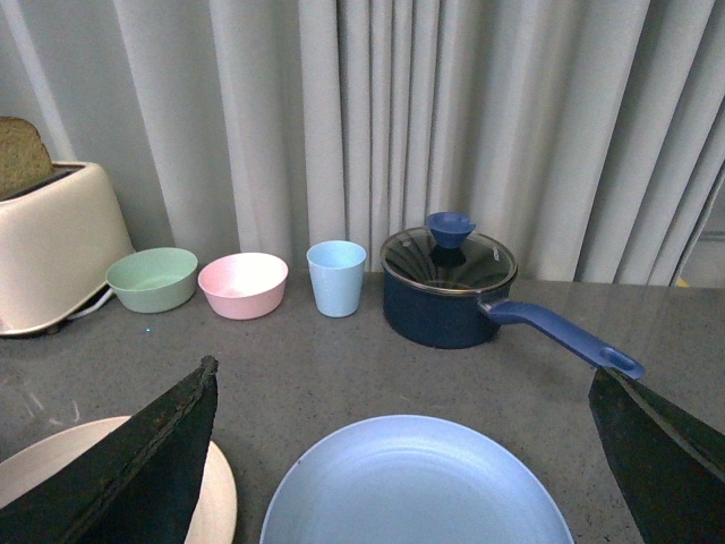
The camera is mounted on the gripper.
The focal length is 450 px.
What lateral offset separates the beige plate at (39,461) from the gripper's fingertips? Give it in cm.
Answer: 27.8 cm to the left
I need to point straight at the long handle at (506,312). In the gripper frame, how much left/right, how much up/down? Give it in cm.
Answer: 14.2 cm to the right, then 19.9 cm down
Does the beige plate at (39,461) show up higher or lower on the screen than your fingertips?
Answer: lower
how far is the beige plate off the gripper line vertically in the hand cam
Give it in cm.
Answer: 24.9 cm down
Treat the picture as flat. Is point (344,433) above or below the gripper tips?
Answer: below
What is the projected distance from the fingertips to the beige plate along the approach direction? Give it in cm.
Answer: 16.8 cm
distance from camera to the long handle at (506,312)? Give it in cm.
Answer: 47.3 cm
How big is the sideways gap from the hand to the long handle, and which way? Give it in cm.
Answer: 14.2 cm to the right
